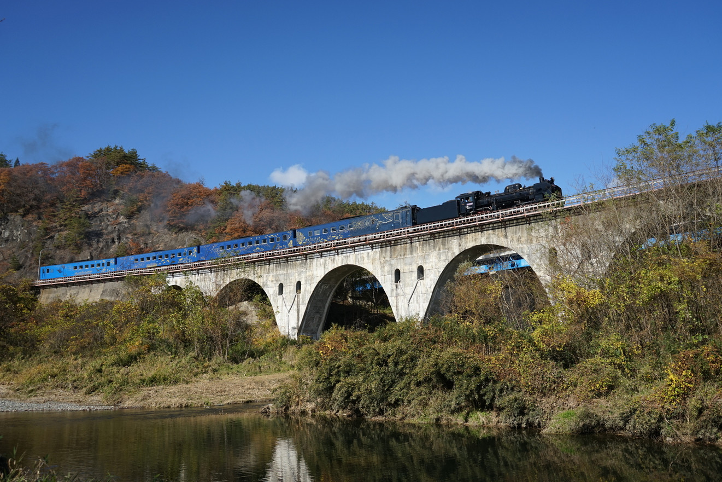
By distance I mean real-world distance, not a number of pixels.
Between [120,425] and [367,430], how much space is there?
28.7 ft

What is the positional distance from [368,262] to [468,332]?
52.6 ft

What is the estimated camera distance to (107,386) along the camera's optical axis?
89.8ft

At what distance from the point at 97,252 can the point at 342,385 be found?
59.5 metres

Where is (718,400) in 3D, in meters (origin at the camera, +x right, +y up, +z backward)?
(8.18, -3.64, -12.92)

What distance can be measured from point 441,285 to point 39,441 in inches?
823

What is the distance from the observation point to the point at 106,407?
2485 centimetres

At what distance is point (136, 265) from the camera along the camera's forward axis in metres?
50.0

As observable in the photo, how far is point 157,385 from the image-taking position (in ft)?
90.9

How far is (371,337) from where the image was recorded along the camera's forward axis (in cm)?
2172

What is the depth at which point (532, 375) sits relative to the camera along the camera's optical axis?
1656 centimetres

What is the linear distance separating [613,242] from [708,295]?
4.56 metres

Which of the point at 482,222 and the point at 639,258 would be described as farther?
the point at 482,222

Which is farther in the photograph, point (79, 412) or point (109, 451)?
point (79, 412)

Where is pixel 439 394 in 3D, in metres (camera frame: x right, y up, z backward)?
(2.50, -4.90, -18.07)

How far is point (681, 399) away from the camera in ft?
44.1

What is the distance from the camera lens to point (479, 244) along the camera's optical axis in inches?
1179

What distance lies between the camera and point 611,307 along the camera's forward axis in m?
17.0

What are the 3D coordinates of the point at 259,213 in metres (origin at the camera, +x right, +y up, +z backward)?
(-11.76, 3.18, -65.87)

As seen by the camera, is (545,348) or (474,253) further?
(474,253)

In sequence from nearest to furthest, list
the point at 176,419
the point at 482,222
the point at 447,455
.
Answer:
the point at 447,455
the point at 176,419
the point at 482,222

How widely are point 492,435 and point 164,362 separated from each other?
20183mm

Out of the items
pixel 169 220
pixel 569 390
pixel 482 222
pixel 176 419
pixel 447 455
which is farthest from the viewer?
pixel 169 220
